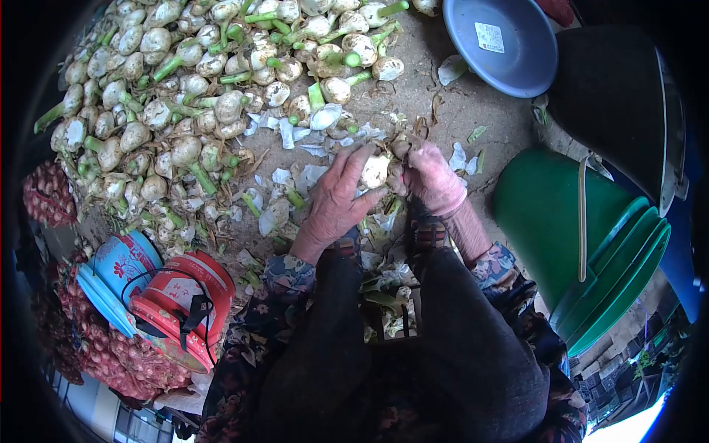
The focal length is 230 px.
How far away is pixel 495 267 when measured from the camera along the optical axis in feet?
0.90

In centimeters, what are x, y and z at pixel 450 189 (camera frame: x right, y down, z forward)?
(11.3, -5.2, 26.4)

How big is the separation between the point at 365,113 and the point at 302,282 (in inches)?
11.19

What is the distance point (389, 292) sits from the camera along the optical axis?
0.57m

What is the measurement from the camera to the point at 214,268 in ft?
1.58

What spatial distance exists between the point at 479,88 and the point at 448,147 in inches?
5.32

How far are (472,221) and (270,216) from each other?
352 millimetres

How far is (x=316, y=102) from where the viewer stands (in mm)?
292

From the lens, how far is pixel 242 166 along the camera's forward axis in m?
0.34

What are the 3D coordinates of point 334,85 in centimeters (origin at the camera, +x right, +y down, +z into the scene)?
(-3.6, -21.1, 28.0)

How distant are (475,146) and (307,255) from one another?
362mm

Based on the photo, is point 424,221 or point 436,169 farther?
point 424,221

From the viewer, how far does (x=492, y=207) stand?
18.05 inches

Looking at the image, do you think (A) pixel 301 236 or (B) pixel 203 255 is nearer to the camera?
(A) pixel 301 236

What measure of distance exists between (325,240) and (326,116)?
19.0cm

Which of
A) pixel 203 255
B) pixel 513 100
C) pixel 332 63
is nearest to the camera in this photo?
pixel 332 63

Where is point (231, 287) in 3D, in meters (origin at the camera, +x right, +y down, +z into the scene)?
(-0.340, 0.148, 0.522)

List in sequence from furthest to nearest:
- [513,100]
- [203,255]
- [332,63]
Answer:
[203,255]
[513,100]
[332,63]

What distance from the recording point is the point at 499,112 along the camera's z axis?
330 millimetres

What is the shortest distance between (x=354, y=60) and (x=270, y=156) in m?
0.24

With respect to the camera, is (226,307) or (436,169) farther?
(226,307)

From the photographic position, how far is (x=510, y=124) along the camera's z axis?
0.34m

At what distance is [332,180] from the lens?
0.26 meters
